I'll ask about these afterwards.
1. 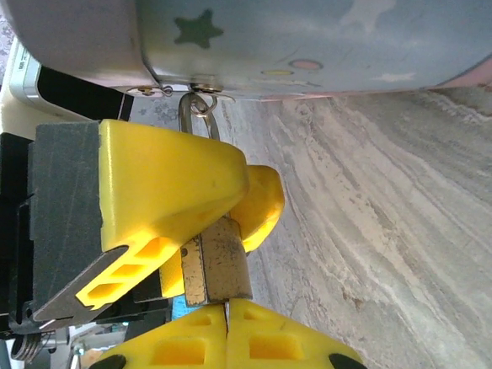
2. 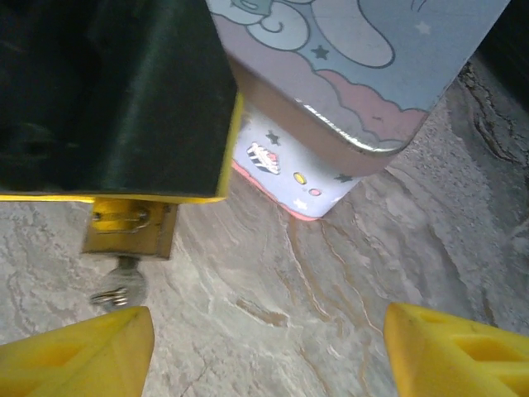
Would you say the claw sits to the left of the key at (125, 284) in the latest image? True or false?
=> false
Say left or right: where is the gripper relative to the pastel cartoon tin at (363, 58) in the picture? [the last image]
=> left
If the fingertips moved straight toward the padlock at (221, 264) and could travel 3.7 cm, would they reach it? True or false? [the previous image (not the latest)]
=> true
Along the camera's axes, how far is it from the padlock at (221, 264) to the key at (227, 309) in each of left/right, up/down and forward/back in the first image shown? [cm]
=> 0.2 cm right; 1.0 cm down; 0.7 cm back
